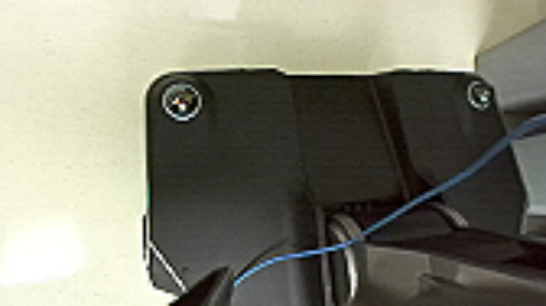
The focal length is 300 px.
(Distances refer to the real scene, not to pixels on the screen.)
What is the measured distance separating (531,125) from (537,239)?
122mm

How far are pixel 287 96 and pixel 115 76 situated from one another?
463mm

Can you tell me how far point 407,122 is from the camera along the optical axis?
0.508m

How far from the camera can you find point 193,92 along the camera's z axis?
0.436 metres

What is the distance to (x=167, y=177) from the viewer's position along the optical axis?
0.412m

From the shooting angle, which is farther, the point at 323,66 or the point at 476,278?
the point at 323,66

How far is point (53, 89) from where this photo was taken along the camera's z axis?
26.15 inches

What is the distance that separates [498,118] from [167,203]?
2.001 feet

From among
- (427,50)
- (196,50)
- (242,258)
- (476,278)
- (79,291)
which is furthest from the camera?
(427,50)

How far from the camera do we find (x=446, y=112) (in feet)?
1.753

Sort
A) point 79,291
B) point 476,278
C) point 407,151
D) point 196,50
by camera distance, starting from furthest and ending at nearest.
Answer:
point 196,50
point 79,291
point 407,151
point 476,278

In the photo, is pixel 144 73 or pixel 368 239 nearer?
pixel 368 239

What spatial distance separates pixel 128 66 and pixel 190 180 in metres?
0.437

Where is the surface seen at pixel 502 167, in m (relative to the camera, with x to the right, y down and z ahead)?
(0.419, 0.027, 0.539)

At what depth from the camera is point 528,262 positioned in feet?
0.759

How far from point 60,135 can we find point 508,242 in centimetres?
80.1

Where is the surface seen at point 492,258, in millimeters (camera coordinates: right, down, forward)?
(178, 86, 240)

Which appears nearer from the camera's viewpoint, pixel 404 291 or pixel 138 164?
pixel 404 291

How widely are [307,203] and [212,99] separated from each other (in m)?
0.207

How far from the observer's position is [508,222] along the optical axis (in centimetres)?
51.8

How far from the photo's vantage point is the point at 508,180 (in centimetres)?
53.7

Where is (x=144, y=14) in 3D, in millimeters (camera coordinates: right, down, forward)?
(-315, -340, 724)

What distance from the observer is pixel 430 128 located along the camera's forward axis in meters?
0.518
